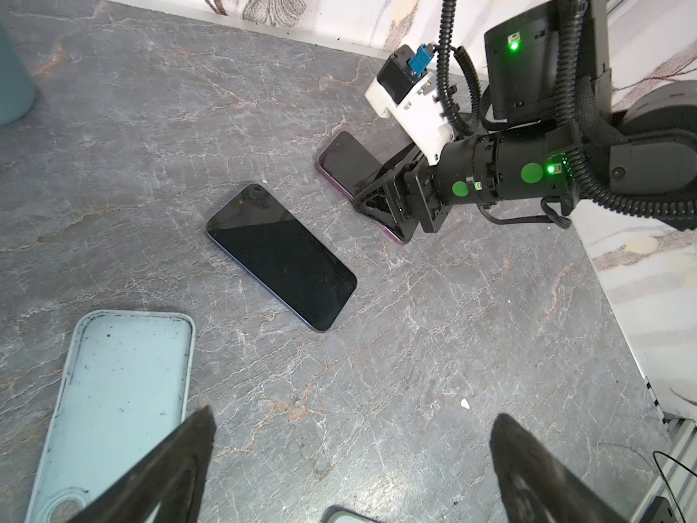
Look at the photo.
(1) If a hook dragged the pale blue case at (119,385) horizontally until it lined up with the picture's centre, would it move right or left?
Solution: right
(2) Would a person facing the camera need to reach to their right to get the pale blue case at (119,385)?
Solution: yes
